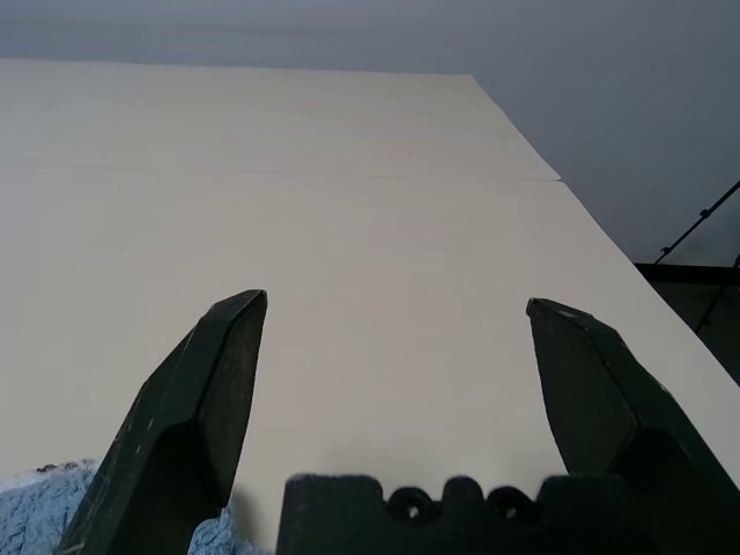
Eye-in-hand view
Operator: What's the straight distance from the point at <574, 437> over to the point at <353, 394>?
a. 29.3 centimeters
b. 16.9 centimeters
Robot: b. 16.9 centimeters
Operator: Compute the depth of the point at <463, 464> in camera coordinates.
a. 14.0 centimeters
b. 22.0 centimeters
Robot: b. 22.0 centimeters
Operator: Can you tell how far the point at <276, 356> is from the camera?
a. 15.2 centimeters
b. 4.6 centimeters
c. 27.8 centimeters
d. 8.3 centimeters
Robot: c. 27.8 centimeters
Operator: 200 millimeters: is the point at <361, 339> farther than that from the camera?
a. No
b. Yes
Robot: b. Yes
